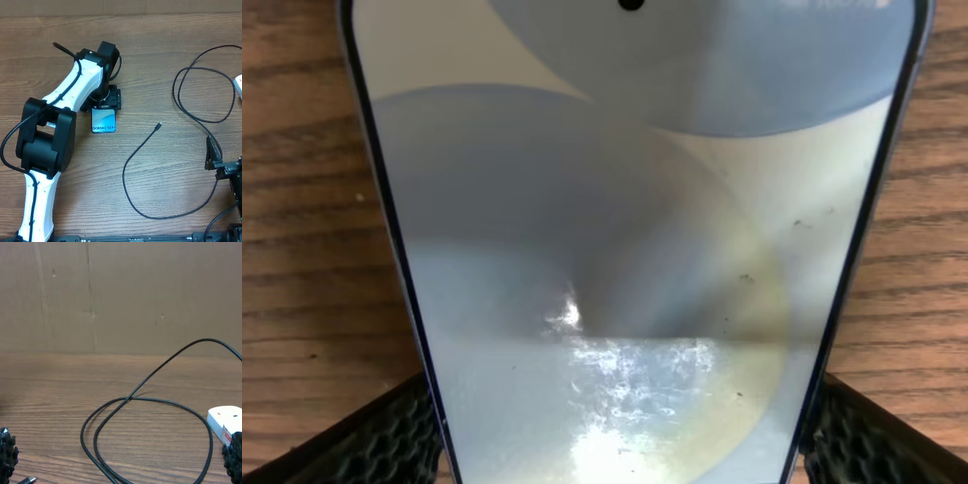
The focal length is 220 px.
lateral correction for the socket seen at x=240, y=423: Right 0.162 metres
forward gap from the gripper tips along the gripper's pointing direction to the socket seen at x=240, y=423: 0.171 metres
